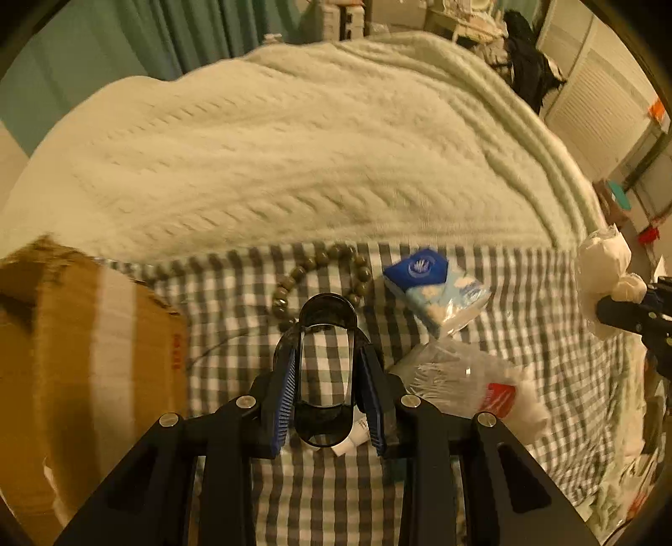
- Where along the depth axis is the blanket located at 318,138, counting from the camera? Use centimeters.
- Roughly 25cm
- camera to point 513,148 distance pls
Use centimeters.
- Roughly 27cm
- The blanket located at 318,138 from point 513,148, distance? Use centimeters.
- Roughly 28cm
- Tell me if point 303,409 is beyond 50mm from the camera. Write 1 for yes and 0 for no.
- 1
